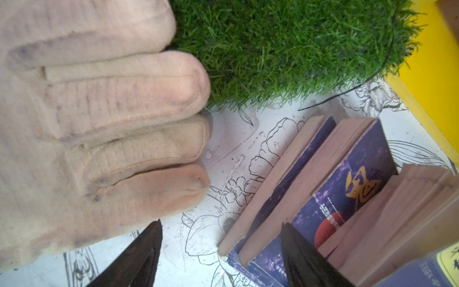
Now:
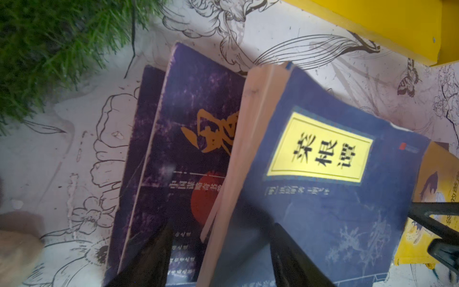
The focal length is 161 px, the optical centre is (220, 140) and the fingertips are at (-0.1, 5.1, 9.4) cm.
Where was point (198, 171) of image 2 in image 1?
[335, 207]
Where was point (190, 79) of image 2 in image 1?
[370, 144]
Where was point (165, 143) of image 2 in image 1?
[337, 176]
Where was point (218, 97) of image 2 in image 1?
[374, 163]
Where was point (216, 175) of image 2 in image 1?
[341, 217]
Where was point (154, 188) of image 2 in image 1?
[315, 201]
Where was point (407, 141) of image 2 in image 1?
out of view
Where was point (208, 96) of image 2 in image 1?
[371, 160]
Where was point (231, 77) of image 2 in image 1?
[387, 155]
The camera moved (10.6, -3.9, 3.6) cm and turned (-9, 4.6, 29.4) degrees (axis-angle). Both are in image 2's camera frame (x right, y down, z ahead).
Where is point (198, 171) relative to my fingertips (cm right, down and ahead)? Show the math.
In image 1: (335, 207)
Lens distortion: small
Corrected for the turn = (335, 207) rotated by (9, -4.6, -29.4) degrees = (325, 121)
Shift in x = 325 - 198 = 127 px
Pixels from centre = 325 - 220 = 105 px
Depth = (focal length * move right - pixels from centre * move ahead) / shift = (161 * 10.6 - 105 * 3.6) / 127 = (1706.6 - 378) / 127 = 1328.6 / 127 = 10.5 cm
Right of the camera = (x - centre x) * depth / focal length = (198 - 220) * 10.5 / 161 = -1.4 cm
Down from the camera = (y - centre y) * depth / focal length = (171 - 140) * 10.5 / 161 = 2.0 cm
Offset = (right, down, depth) - fingertips = (-1.4, 2.0, 10.5) - (-0.1, 5.1, 9.4) = (-1.3, -3.1, 1.1) cm
If I closed now, would that point be between the fingertips? no
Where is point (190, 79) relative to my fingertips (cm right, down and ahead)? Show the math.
In image 1: (370, 144)
Lens distortion: small
Corrected for the turn = (370, 144) rotated by (9, -4.6, -29.4) degrees = (331, 51)
Shift in x = 331 - 190 = 141 px
Pixels from centre = 331 - 220 = 111 px
Depth = (focal length * move right - pixels from centre * move ahead) / shift = (161 * 10.6 - 111 * 3.6) / 141 = (1706.6 - 399.6) / 141 = 1307 / 141 = 9.3 cm
Right of the camera ~ -1.7 cm
Down from the camera ~ -3.3 cm
Offset = (right, down, depth) - fingertips = (-1.7, -3.3, 9.3) - (-0.1, 5.1, 9.4) = (-1.6, -8.4, -0.1) cm
If I closed now, would that point be between the fingertips? no
